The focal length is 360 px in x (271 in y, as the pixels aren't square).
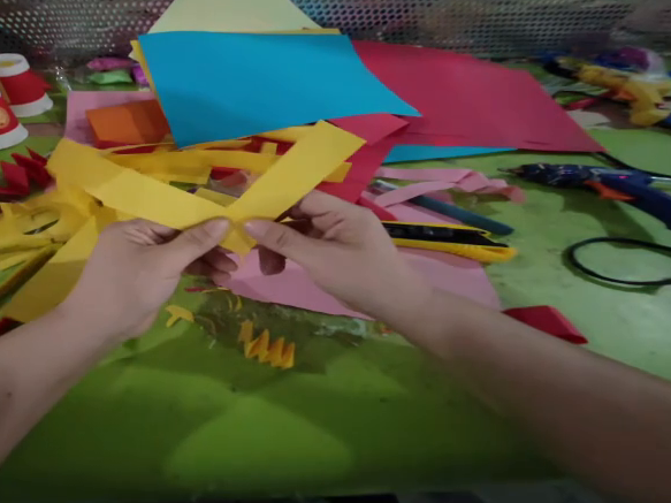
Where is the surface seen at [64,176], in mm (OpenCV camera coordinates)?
(-219, -80, 245)

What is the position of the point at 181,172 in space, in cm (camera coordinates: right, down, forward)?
(-14.6, -10.3, 33.2)

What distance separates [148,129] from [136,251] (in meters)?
0.26

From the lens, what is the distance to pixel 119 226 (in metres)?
0.18

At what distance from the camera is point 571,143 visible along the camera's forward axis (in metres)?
0.52

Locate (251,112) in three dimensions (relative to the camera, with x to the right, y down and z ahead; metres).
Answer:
(-0.081, -0.200, 0.373)

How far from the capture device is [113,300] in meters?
0.16

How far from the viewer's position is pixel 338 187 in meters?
0.37

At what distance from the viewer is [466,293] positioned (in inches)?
13.91

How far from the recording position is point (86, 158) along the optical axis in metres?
0.23

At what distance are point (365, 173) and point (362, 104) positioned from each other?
0.14m

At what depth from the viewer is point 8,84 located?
0.932ft

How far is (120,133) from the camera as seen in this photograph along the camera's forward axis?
0.33 meters

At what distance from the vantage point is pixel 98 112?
326 millimetres
